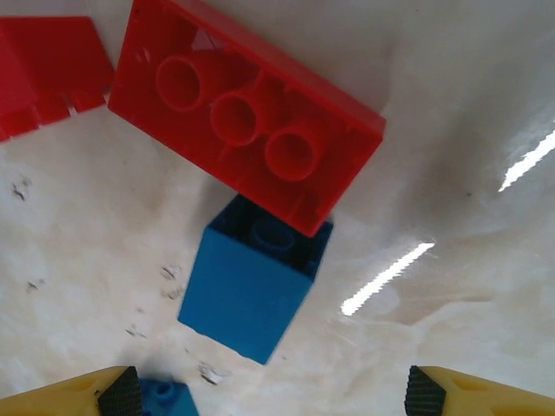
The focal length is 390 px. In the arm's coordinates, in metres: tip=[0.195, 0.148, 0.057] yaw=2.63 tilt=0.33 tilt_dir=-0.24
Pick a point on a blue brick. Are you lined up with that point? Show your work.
Blue brick: at (252, 280)
Going straight down, the gripper lands at: (294, 333)
Error right in the picture ~ -0.012 m
Error up in the picture ~ 0.016 m
Picture right, in the arm's axes = (cos(yaw), sin(yaw)) = (cos(2.63), sin(2.63)) = (-0.872, 0.490)
Picture up, in the arm's axes = (-sin(yaw), cos(yaw)) = (-0.490, -0.872)
Move = error right * picture right + error up * picture up = -0.012 * (-0.872, 0.490) + 0.016 * (-0.490, -0.872) = (0.003, -0.020) m
New position = tip + move = (0.195, 0.148) + (0.003, -0.020) = (0.198, 0.128) m
Distance to move = sqrt(0.003**2 + (-0.020)**2) = 0.02022 m
Lined up (within 0.02 m)? 0.02022 >= 0.02, so no
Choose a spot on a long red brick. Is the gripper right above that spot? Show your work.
Long red brick: at (248, 128)
Going straight down, the gripper lands at: (294, 333)
Error right in the picture ~ -0.017 m
Error up in the picture ~ 0.052 m
Picture right, in the arm's axes = (cos(yaw), sin(yaw)) = (cos(2.63), sin(2.63)) = (-0.872, 0.490)
Picture up, in the arm's axes = (-sin(yaw), cos(yaw)) = (-0.490, -0.872)
Move = error right * picture right + error up * picture up = -0.017 * (-0.872, 0.490) + 0.052 * (-0.490, -0.872) = (-0.011, -0.054) m
New position = tip + move = (0.195, 0.148) + (-0.011, -0.054) = (0.184, 0.094) m
Distance to move = sqrt((-0.011)**2 + (-0.054)**2) = 0.055 m
Lined up (within 0.02 m)? 0.055 >= 0.02, so no
